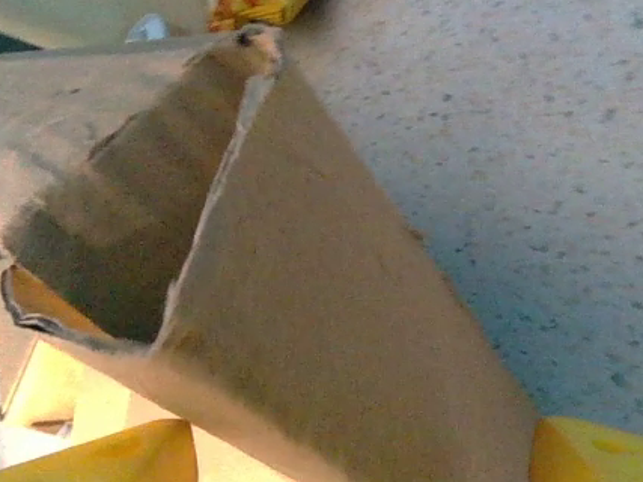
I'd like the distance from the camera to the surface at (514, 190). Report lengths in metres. 0.21 m
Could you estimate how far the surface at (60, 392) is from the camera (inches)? 17 in
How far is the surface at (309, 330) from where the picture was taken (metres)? 0.08 m
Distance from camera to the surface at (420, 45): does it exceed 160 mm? yes
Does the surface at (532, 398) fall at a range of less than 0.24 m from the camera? yes
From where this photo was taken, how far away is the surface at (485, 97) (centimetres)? 23 cm
